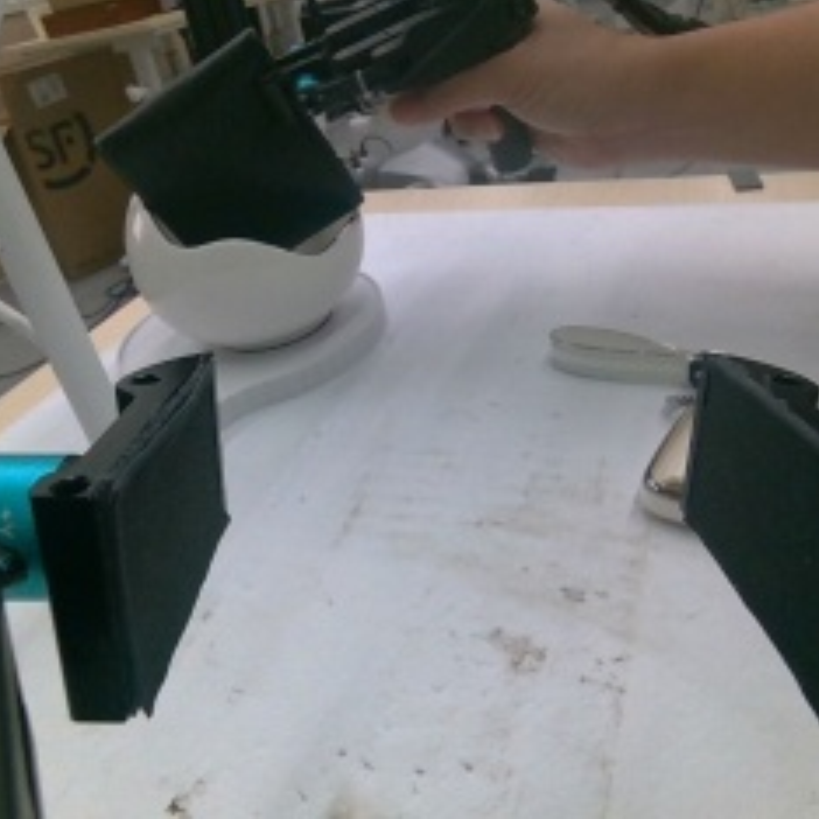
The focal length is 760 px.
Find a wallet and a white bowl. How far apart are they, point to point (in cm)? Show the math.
Wallet: pixel (225, 145), depth: about 37.9 cm
White bowl: pixel (246, 281), depth: about 38.8 cm
Difference in the image plane: about 6.8 cm
Depth difference = 38.8 - 37.9 = 0.9 cm
Straight-line distance = sqrt(difference in the image plane^2 + depth difference^2) = sqrt(6.8^2 + 0.9^2) = 6.9 cm
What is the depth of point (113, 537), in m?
0.074
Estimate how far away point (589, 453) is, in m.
0.330
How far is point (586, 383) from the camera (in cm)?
37.6
